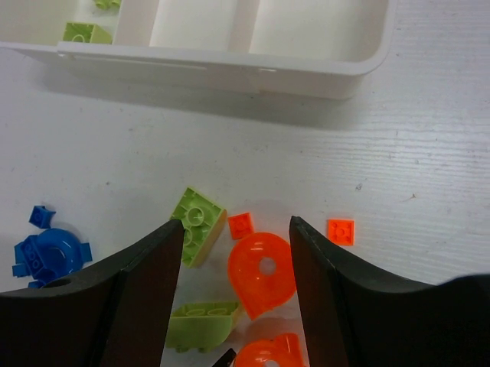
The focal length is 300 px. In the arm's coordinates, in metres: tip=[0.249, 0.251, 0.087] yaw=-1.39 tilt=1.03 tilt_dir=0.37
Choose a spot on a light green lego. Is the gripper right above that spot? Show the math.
Light green lego: at (203, 217)
Spot straight below the gripper: (267, 224)
Error right in the picture ≈ -0.038 m
Error up in the picture ≈ 0.005 m
Picture right, in the arm's axes = (cos(yaw), sin(yaw)) = (cos(-1.39), sin(-1.39)) = (0.180, -0.984)
Picture up, in the arm's axes = (-sin(yaw), cos(yaw)) = (0.984, 0.180)
Move = error right * picture right + error up * picture up = -0.038 * (0.180, -0.984) + 0.005 * (0.984, 0.180) = (-0.002, 0.038) m
Goal = tip + move = (0.249, 0.251) + (-0.002, 0.038) = (0.247, 0.289) m
Distance to move = sqrt((-0.002)^2 + 0.038^2) = 0.038 m
Lined up (within 0.02 m)? 0.038 >= 0.02, so no
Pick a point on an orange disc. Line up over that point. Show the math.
Orange disc: at (261, 290)
Spot straight below the gripper: (267, 224)
Error right in the picture ≈ -0.002 m
Error up in the picture ≈ -0.043 m
Picture right, in the arm's axes = (cos(yaw), sin(yaw)) = (cos(-1.39), sin(-1.39)) = (0.180, -0.984)
Picture up, in the arm's axes = (-sin(yaw), cos(yaw)) = (0.984, 0.180)
Move = error right * picture right + error up * picture up = -0.002 * (0.180, -0.984) + (-0.043) * (0.984, 0.180) = (-0.043, -0.006) m
Goal = tip + move = (0.249, 0.251) + (-0.043, -0.006) = (0.206, 0.245) m
Distance to move = sqrt((-0.043)^2 + (-0.006)^2) = 0.043 m
Lined up already (within 0.02 m)? 0.043 >= 0.02, so no
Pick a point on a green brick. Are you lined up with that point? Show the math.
Green brick: at (77, 32)
Spot straight below the gripper: (267, 224)
Error right in the picture ≈ -0.147 m
Error up in the picture ≈ 0.156 m
Picture right, in the arm's axes = (cos(yaw), sin(yaw)) = (cos(-1.39), sin(-1.39)) = (0.180, -0.984)
Picture up, in the arm's axes = (-sin(yaw), cos(yaw)) = (0.984, 0.180)
Move = error right * picture right + error up * picture up = -0.147 * (0.180, -0.984) + 0.156 * (0.984, 0.180) = (0.127, 0.173) m
Goal = tip + move = (0.249, 0.251) + (0.127, 0.173) = (0.376, 0.424) m
Distance to move = sqrt(0.127^2 + 0.173^2) = 0.215 m
Lined up (within 0.02 m)? 0.215 >= 0.02, so no
